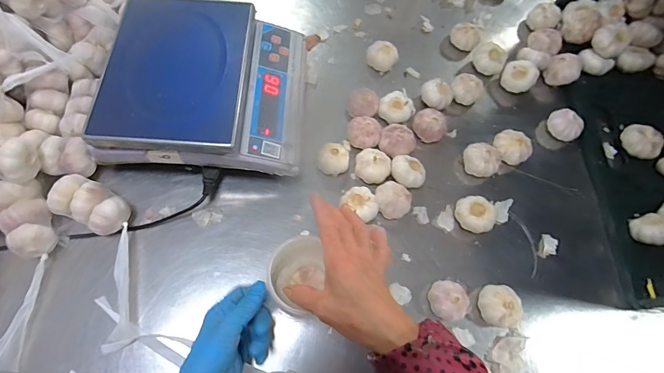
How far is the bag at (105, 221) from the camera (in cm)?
51.4
